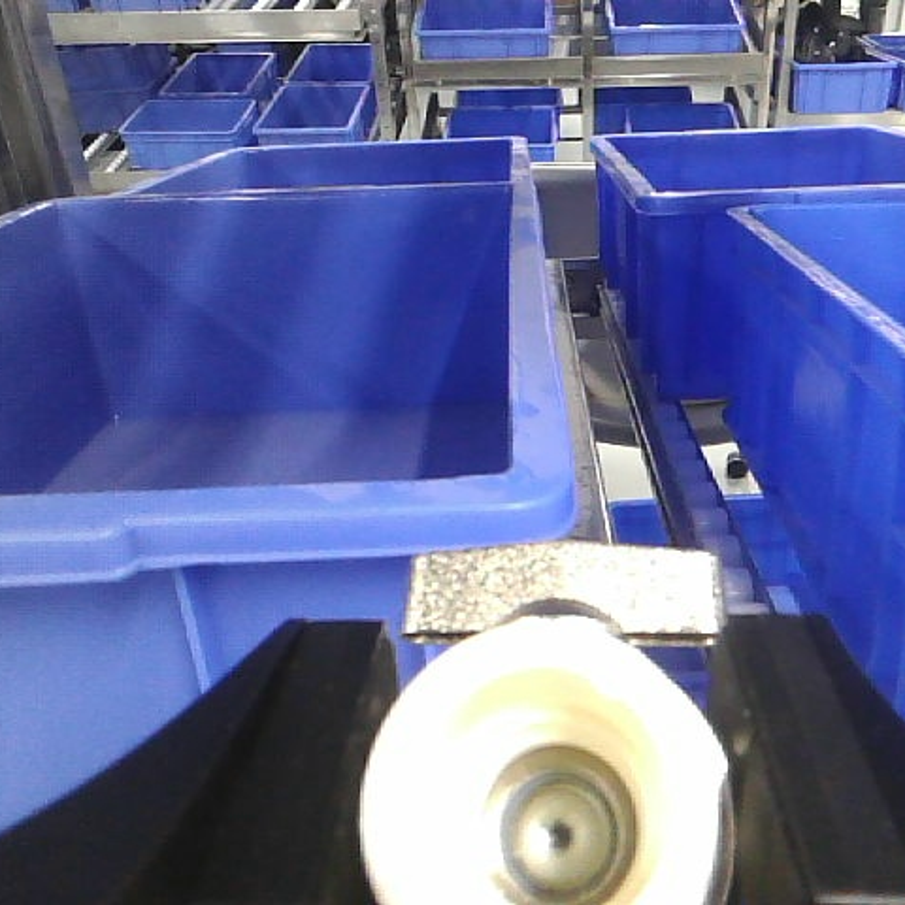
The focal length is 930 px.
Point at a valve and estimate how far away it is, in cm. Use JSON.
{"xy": [564, 591], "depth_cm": 10.6}
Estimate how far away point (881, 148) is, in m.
0.99
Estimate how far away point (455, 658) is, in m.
0.10
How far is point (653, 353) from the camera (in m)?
0.72
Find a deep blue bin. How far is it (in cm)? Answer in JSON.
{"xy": [242, 519], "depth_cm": 24.2}
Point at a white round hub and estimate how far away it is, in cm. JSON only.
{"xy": [545, 781], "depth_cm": 9.3}
